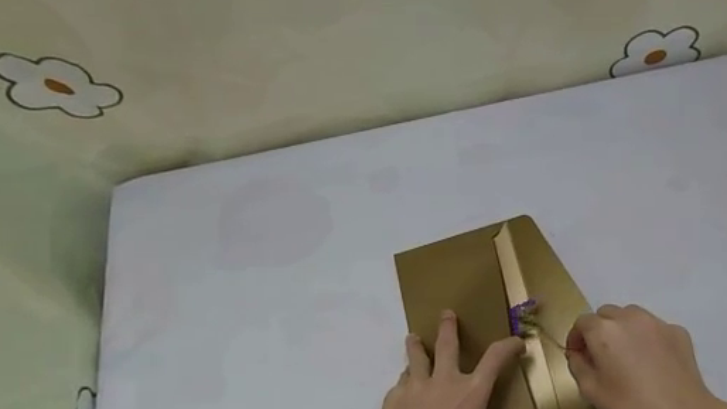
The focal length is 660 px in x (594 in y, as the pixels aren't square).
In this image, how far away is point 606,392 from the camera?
0.399 m

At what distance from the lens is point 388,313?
0.589m

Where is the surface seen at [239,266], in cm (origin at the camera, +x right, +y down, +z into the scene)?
(-11.2, 6.7, 66.5)

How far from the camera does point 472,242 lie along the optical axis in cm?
58.3

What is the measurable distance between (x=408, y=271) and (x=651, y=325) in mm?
246

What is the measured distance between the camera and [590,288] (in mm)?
535

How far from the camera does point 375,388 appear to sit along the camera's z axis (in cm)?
55.9

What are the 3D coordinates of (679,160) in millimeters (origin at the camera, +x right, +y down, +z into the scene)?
(280, -49, 562)

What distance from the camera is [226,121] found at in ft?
2.339

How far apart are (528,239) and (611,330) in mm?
164

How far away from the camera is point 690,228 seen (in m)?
0.522

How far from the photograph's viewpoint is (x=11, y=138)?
2.174 feet

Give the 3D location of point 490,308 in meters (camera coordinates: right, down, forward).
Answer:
(0.103, 0.095, 0.543)

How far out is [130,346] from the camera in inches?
25.87
